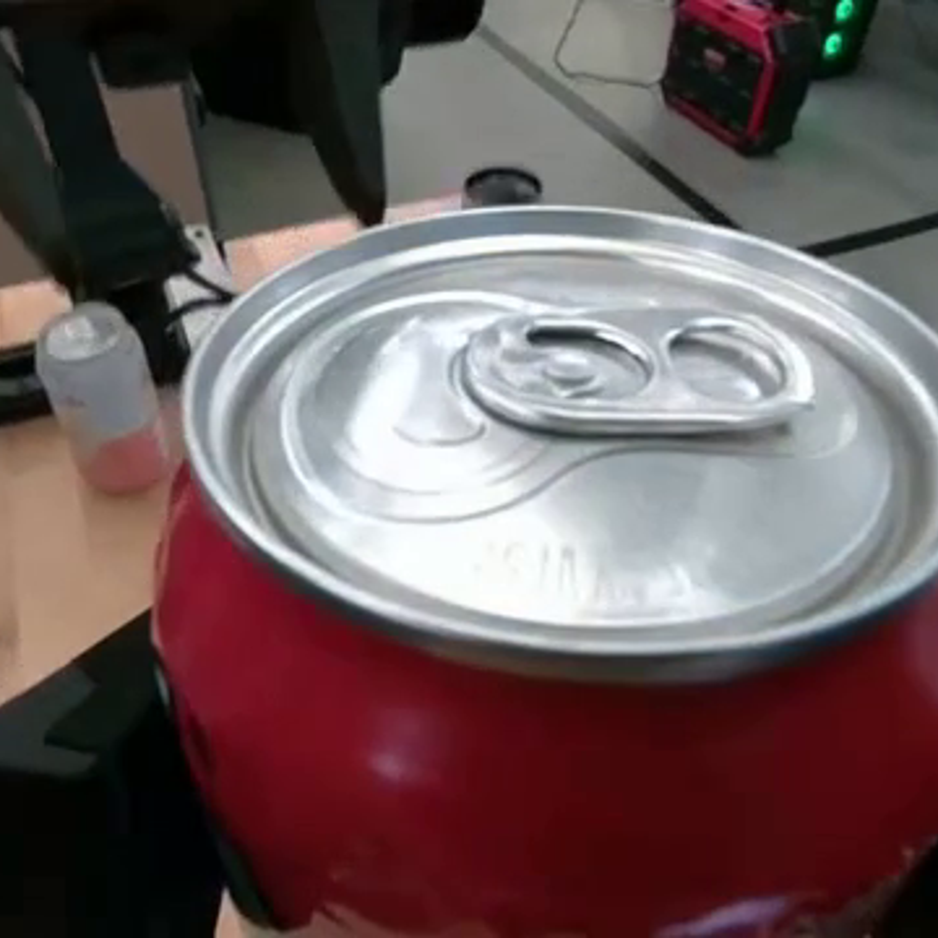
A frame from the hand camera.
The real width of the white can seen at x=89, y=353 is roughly sixty millimetres.
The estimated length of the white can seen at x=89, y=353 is one hundred thirty millimetres.
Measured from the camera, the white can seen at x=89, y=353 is five hundred fifteen millimetres away.
